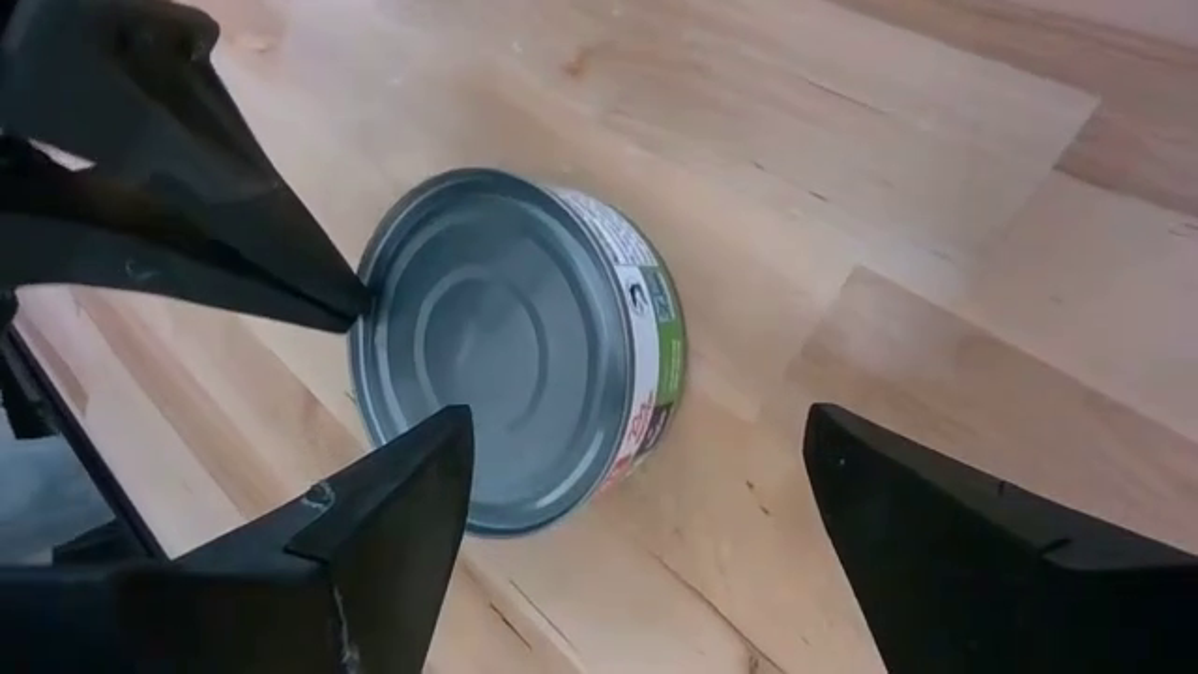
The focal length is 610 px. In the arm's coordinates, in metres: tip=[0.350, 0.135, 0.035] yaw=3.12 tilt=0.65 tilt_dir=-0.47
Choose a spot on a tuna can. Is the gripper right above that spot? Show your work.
Tuna can: pixel (521, 324)
Going straight down, the gripper lands at: (740, 401)
Gap right in the image ≈ -0.038 m
Gap up in the image ≈ 0.018 m
Image right, in the arm's axes = (cos(yaw), sin(yaw)) = (cos(3.12), sin(3.12)) = (-1.000, 0.022)
Image up, in the arm's axes = (-sin(yaw), cos(yaw)) = (-0.022, -1.000)
Move = gap right · image right + gap up · image up = -0.038 · (-1.000, 0.022) + 0.018 · (-0.022, -1.000) = (0.038, -0.019) m
New position = tip + move = (0.350, 0.135) + (0.038, -0.019) = (0.388, 0.116) m
Length of the move = √(0.038² + (-0.019)²) = 0.042 m
Lined up (within 0.02 m)? 0.042 ≥ 0.02, so no
